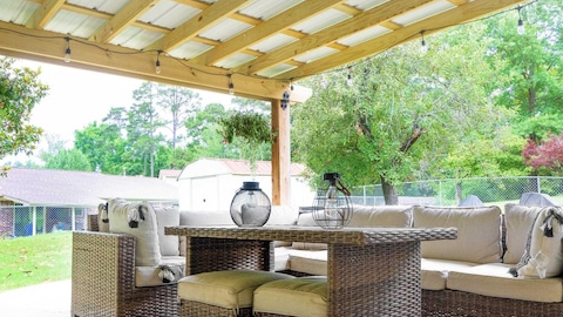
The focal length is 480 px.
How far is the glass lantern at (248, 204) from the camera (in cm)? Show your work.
Edges: (250, 181), (250, 227)
Physical size ≈ 27.6 cm
Apparent size = 227 − 181 = 46 px
Depth = focal length × physical size / apparent size = 480 × 27.6 / 46 = 288.0 cm
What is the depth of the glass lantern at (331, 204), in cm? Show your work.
Edges: (333, 172), (333, 229)
Physical size ≈ 30.7 cm
Apparent size = 229 − 172 = 57 px
Depth = focal length × physical size / apparent size = 480 × 30.7 / 57 = 258.5 cm
